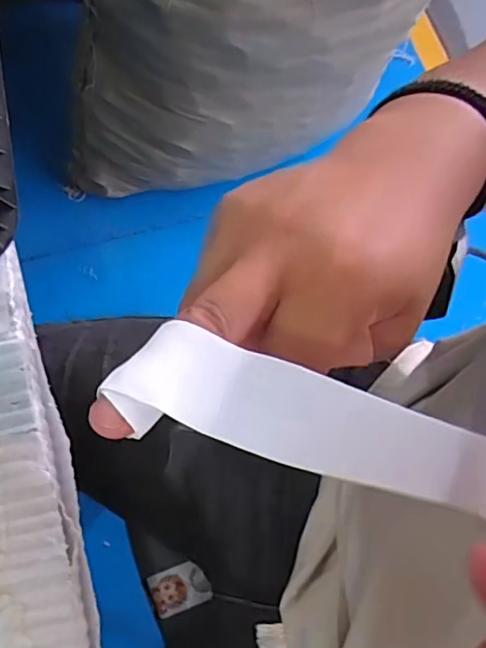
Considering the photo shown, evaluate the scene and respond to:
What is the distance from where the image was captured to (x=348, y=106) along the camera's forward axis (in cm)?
106.0

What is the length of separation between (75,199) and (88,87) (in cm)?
26.9

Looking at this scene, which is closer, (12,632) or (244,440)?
(244,440)

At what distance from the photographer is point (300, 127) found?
1034 millimetres

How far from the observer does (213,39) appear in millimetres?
794

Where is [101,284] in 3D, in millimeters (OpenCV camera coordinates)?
(-299, -82, 1159)

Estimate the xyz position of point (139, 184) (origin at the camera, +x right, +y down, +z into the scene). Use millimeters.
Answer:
(-211, -275, 1118)

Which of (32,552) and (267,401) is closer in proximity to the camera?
(267,401)

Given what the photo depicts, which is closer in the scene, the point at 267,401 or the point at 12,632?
the point at 267,401

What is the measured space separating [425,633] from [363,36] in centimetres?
80.2

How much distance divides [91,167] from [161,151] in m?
0.17

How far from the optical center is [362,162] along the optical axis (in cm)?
22.0

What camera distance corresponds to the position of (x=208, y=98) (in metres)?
0.92

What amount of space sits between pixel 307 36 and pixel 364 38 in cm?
9.8

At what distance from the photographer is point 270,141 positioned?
3.424ft

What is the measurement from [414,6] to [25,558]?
0.88 metres

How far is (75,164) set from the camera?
3.669 ft

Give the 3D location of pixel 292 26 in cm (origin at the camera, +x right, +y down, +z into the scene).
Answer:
(5.8, -39.9, 80.2)

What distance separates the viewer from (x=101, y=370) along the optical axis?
48.2 centimetres

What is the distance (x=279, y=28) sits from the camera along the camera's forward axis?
799 millimetres

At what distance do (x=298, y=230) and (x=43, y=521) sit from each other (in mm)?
223
